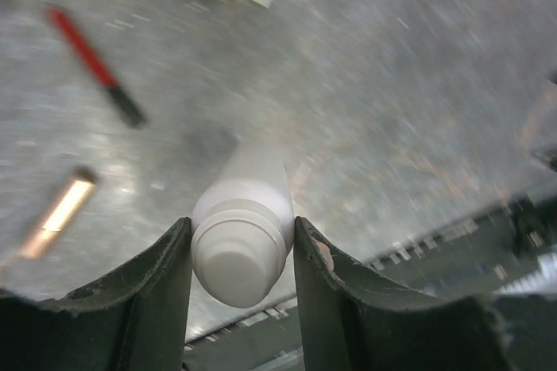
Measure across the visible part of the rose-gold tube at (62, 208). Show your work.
Actual span ≈ 8.4 cm
Edges: (27, 257), (90, 172)
Span in the image = √((90 - 27)² + (257 - 172)²) = 106 px
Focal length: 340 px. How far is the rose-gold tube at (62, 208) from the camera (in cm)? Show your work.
Distance from the camera = focal length × actual span / span in the image = 340 × 8.4 / 106 = 26.9 cm
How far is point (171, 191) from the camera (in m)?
0.30
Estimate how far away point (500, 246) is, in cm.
41.0
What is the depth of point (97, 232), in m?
0.30
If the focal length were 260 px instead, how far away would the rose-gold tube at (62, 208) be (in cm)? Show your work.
Distance from the camera = focal length × actual span / span in the image = 260 × 8.4 / 106 = 20.6 cm
